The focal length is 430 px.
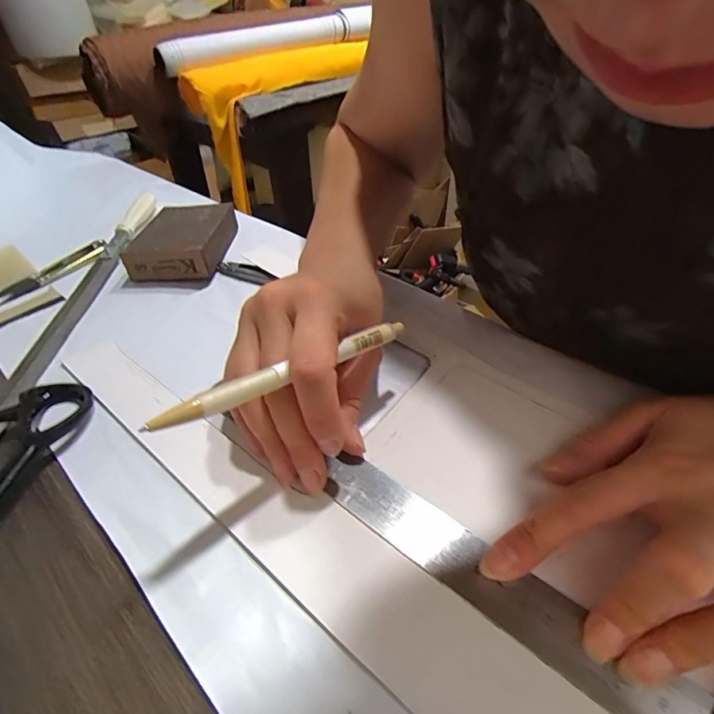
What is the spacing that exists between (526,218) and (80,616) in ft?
0.896

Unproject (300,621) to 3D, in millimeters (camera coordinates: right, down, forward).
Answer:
(-22, 104, 169)

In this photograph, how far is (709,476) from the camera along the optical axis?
0.170 metres

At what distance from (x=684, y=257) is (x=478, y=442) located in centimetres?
12.4

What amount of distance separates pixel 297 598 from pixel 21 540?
133 mm

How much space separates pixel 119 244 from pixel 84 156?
16.85 inches

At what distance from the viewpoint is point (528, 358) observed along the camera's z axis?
28.2cm

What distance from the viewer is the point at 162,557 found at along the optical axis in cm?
18.8

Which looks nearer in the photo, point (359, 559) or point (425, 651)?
point (425, 651)

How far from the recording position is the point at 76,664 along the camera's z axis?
16.0 centimetres

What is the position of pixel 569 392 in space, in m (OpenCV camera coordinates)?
(0.127, 0.021, 0.256)

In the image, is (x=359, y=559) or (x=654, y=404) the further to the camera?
(x=654, y=404)

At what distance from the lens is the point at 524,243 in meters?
0.232

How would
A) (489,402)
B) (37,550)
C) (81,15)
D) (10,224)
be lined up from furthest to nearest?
(81,15), (10,224), (489,402), (37,550)

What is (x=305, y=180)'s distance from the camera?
0.994m

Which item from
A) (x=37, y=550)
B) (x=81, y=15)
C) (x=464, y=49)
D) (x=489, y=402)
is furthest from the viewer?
(x=81, y=15)

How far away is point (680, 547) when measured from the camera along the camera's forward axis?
0.143m

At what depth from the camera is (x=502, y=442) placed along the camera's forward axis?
0.233 m

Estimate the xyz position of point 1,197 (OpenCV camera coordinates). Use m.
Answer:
(-0.469, -0.211, 0.565)

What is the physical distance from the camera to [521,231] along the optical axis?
9.08 inches

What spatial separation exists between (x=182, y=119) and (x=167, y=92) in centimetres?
13.2

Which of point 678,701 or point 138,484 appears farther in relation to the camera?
point 138,484

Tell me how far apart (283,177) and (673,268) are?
89.2 centimetres
